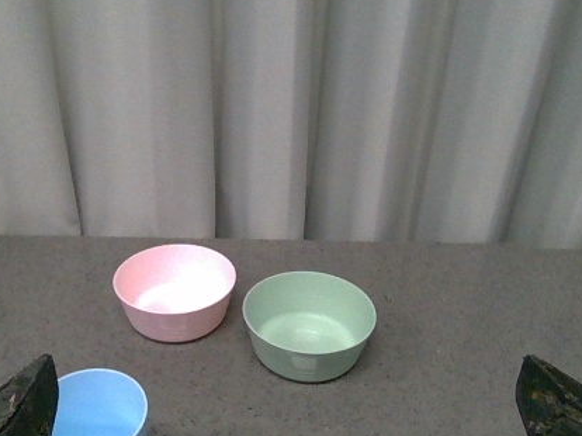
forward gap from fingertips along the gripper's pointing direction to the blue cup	206 millimeters
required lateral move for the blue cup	left
